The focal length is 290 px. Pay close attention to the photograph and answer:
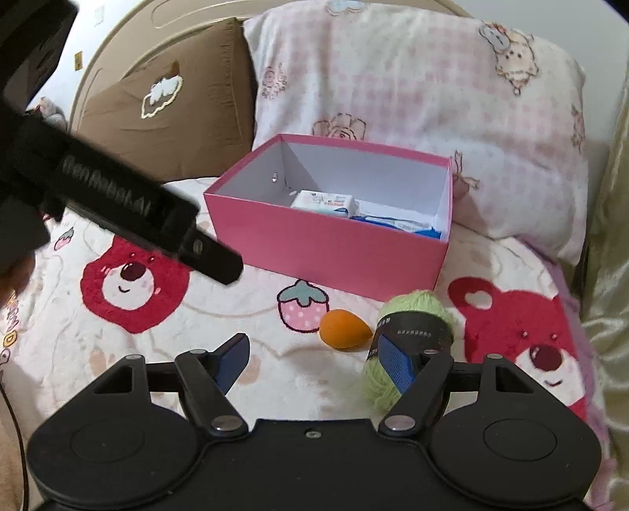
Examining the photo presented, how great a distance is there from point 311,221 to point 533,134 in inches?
14.68

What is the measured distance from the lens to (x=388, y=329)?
0.24 meters

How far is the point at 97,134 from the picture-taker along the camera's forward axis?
22.14 inches

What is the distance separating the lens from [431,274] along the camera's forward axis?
0.911 ft

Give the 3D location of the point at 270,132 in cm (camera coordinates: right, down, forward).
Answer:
(-8.0, -26.3, 50.2)

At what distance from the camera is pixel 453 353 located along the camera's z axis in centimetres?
27.2

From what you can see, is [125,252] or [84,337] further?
[125,252]

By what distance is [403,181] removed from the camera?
0.42 metres

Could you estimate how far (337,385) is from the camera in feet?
0.86

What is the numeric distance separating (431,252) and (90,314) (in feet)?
1.42

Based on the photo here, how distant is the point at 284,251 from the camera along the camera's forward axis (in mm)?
343

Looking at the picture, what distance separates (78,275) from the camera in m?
0.39

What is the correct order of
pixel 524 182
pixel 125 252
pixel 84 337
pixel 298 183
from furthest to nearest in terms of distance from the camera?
pixel 298 183 → pixel 125 252 → pixel 524 182 → pixel 84 337

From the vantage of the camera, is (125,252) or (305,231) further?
(125,252)

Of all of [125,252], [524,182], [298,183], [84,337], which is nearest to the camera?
[84,337]

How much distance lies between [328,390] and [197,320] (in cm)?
17.5

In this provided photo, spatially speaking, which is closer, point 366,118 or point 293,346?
point 293,346

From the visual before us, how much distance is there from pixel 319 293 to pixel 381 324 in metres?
0.11

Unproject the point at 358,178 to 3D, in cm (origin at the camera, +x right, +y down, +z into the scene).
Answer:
(7.4, -15.4, 45.4)

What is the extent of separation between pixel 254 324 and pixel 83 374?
227 millimetres

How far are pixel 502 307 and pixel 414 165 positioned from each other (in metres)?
0.24

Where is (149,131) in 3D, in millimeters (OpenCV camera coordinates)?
(-366, -317, 526)

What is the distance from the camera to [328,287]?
35.8 centimetres
